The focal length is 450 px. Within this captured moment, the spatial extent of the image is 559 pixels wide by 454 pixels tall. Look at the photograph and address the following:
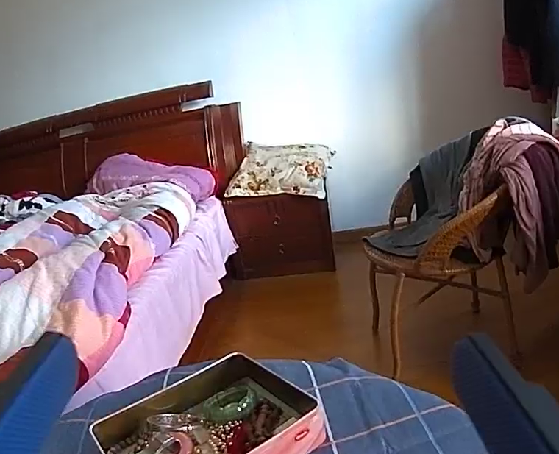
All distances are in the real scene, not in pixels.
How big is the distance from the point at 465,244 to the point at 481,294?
613 millimetres

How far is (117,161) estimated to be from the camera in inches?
88.39

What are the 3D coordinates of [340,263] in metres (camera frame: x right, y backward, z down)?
(0.326, -2.409, 0.198)

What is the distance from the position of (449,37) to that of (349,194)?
43.41 inches

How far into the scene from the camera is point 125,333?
3.504 ft

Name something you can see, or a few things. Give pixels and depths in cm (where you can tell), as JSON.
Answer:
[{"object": "bead strands", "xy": [263, 416]}, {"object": "pink tin", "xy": [212, 449], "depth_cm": 41.1}, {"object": "green bangle", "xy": [230, 398]}]

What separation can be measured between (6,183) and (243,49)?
1.707 metres

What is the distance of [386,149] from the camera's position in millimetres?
2504

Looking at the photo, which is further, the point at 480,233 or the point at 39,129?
the point at 39,129

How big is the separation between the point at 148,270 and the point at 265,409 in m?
1.047

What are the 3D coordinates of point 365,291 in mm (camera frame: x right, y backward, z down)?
(402, -2063, 299)

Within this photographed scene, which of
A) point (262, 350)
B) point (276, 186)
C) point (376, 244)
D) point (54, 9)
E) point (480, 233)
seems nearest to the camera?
point (480, 233)

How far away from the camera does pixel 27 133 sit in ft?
8.230

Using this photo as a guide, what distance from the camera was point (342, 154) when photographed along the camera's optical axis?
252.8 cm

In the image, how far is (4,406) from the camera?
0.076 m

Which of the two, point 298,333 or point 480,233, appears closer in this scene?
point 480,233

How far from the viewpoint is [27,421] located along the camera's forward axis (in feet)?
0.266

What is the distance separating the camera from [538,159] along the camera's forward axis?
3.444 feet
